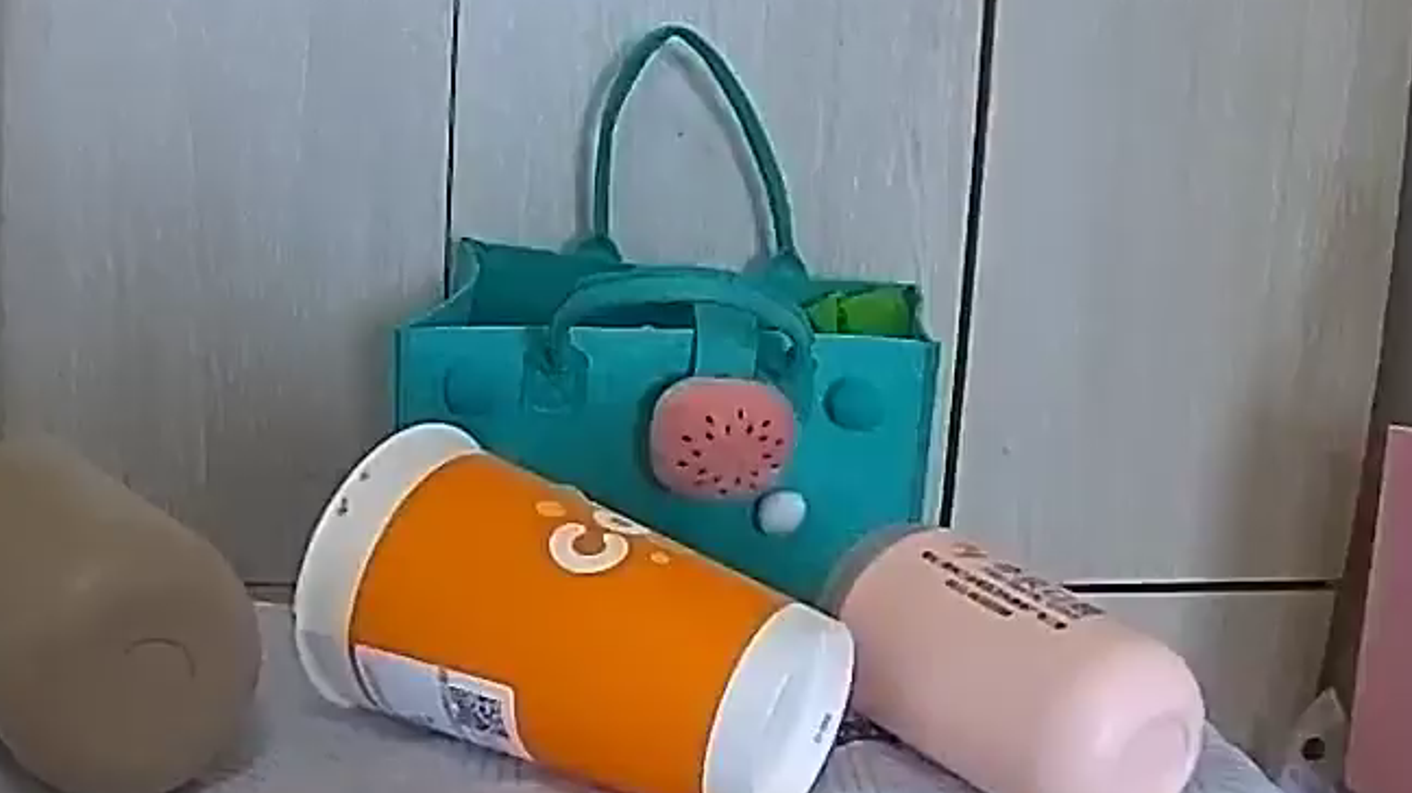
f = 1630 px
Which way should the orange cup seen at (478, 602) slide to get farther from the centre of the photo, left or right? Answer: Left
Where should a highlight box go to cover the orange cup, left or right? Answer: Left
